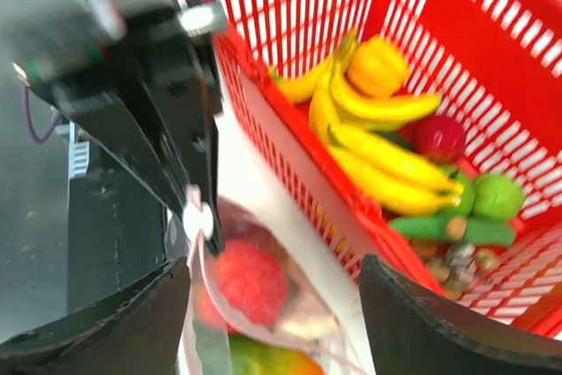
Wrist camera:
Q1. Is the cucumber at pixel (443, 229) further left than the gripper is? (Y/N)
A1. N.

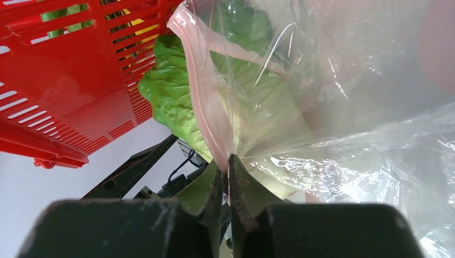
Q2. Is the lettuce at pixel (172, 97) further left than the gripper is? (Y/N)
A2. Y.

